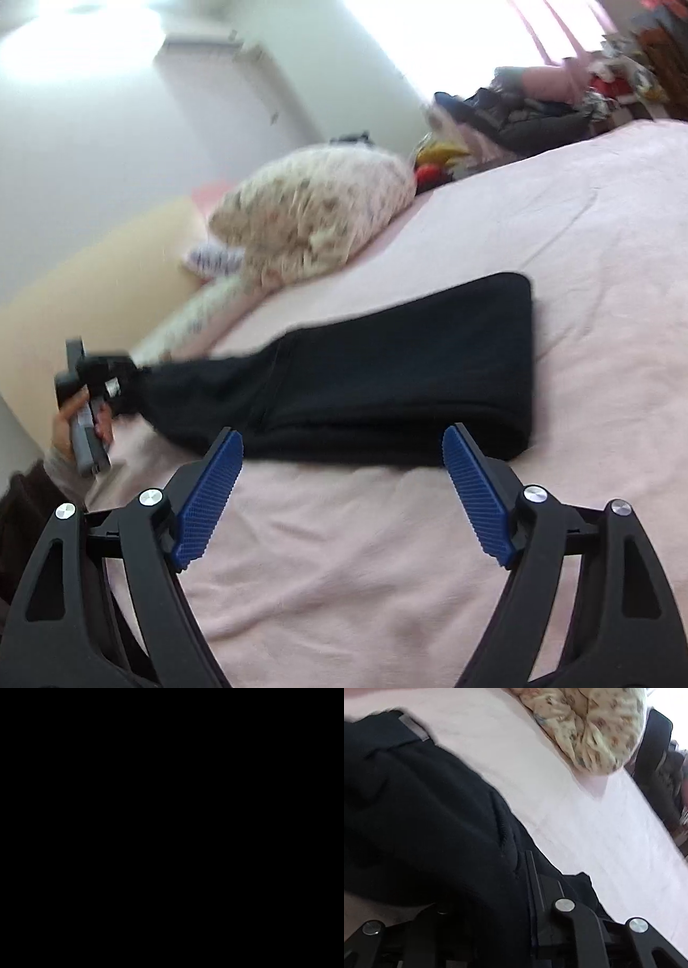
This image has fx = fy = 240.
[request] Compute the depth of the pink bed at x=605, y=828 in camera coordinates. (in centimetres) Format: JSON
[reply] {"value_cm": 55.4}
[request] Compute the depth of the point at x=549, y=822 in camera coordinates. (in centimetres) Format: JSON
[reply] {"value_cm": 38.7}
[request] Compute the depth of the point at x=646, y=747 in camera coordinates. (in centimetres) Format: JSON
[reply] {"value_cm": 152.0}
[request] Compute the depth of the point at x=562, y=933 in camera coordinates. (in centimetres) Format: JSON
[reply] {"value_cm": 7.2}
